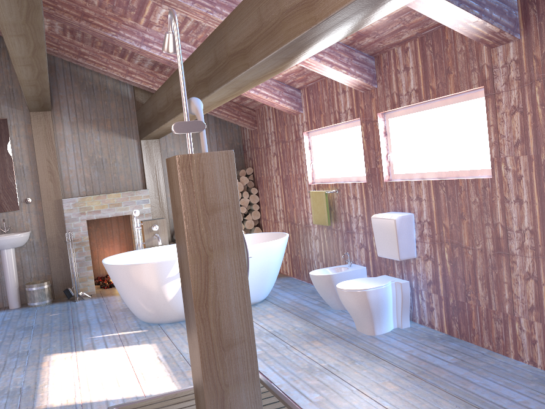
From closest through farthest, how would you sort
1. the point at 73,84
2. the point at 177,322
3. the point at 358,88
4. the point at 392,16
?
the point at 392,16 < the point at 358,88 < the point at 177,322 < the point at 73,84

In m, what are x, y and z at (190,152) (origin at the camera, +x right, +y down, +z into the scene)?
(-0.39, -0.25, 2.59)

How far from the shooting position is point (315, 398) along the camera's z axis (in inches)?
127

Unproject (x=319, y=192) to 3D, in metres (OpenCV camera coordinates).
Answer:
(0.49, -0.12, 5.63)

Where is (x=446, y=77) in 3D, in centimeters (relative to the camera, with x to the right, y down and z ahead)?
(120, -87, 375)

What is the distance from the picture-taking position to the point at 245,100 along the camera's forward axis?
23.2 feet

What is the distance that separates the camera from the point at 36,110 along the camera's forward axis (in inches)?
272

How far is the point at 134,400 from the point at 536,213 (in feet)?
8.91

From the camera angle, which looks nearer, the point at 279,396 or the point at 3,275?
the point at 279,396

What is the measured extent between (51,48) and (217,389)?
5486mm

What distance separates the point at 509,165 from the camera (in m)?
3.33

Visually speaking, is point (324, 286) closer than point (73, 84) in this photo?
Yes

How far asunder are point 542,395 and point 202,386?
1.87 m

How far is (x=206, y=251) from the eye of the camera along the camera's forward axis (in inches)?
92.2

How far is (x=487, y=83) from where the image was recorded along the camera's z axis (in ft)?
11.2

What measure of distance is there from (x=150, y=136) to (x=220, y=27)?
3.63 meters

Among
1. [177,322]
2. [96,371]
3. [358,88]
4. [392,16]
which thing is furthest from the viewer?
[177,322]

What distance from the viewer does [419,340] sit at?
4051 millimetres

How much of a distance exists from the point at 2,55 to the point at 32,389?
4772mm

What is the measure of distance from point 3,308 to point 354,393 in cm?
533

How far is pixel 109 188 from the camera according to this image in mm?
7438

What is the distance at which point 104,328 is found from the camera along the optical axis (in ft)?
17.5

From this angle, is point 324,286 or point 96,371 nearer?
point 96,371
